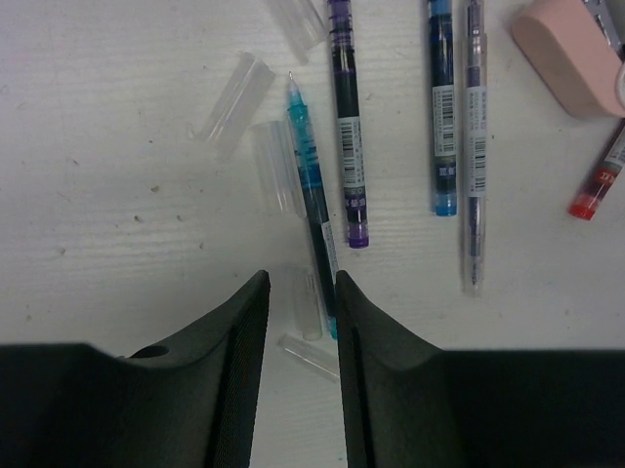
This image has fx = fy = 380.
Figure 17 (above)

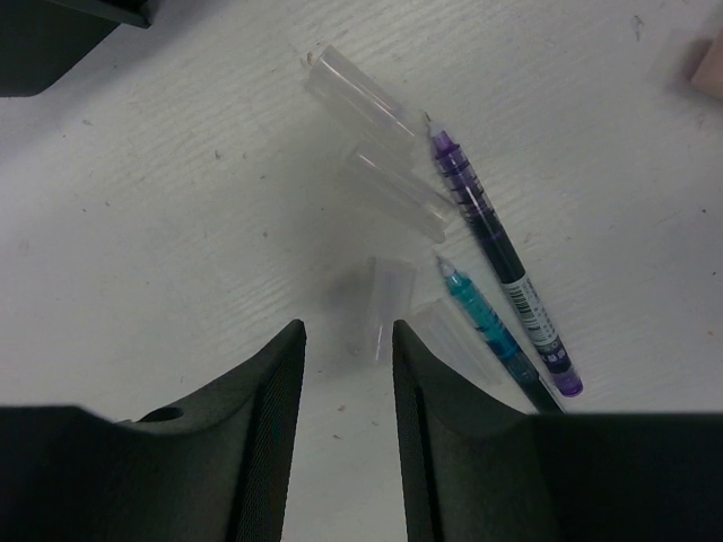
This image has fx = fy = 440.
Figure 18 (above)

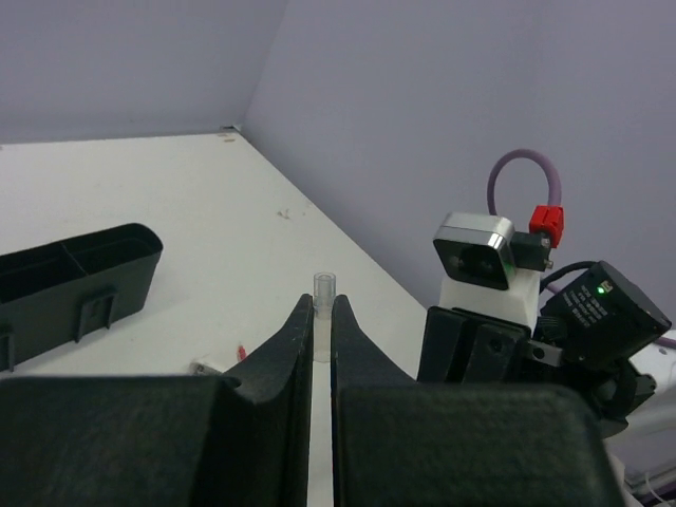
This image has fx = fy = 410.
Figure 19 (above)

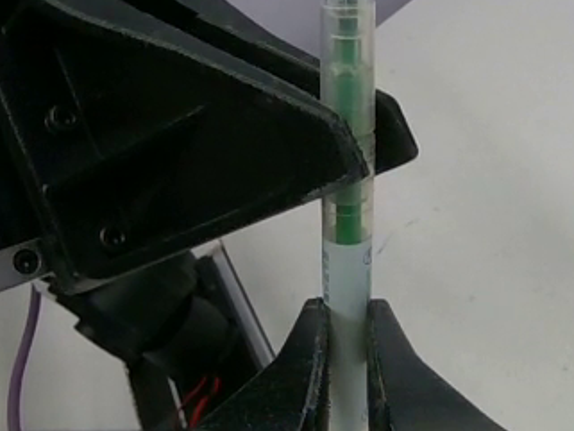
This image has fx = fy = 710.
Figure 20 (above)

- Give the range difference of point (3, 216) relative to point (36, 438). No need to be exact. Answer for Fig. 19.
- 46 cm.
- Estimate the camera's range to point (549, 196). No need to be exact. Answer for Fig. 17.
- 19 cm.
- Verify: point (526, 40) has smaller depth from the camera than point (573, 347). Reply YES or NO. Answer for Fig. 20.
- NO.
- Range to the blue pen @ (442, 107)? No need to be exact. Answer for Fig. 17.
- 16 cm.
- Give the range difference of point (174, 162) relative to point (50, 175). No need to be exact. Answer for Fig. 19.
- 16 cm.
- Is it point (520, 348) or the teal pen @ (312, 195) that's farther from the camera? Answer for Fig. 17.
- Point (520, 348).
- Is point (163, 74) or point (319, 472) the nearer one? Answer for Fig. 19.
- Point (319, 472).
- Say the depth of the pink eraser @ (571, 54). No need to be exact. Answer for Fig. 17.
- 15 cm.
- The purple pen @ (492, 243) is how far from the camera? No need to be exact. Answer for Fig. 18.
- 15 cm.
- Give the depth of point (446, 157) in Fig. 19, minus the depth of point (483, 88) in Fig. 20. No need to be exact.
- 11 cm.
